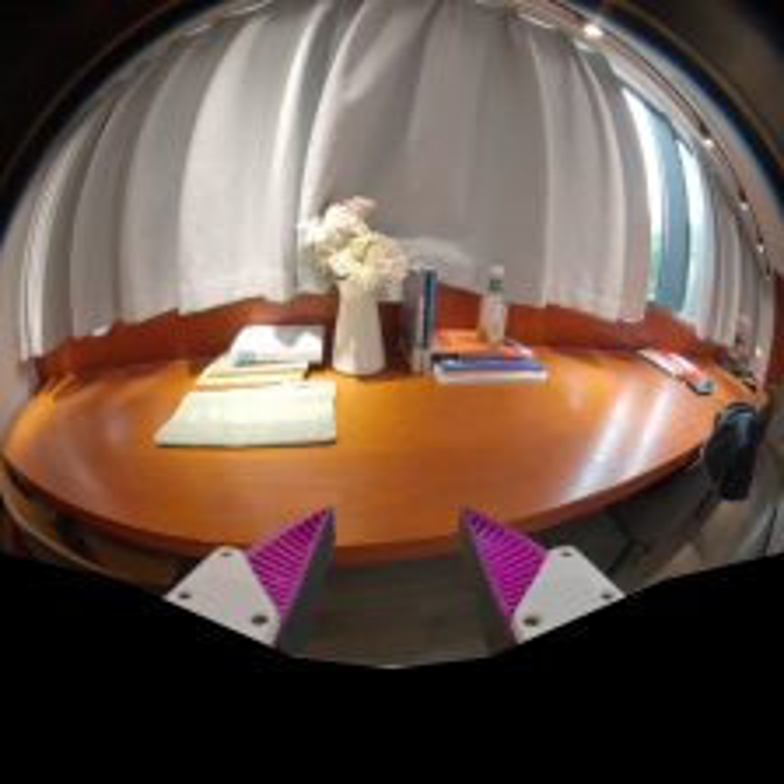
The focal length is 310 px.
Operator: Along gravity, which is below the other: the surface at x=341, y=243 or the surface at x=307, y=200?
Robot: The surface at x=341, y=243
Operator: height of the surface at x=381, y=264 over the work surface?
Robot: ~25.4 cm
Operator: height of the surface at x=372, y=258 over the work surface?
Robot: ~26.6 cm
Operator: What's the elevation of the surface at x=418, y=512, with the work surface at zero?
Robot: ~0.0 cm
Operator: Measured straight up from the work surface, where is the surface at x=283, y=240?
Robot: ~31.1 cm
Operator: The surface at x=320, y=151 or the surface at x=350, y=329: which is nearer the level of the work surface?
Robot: The surface at x=350, y=329
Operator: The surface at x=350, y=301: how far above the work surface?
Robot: ~16.5 cm
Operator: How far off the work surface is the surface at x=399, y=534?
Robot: ~0.0 cm
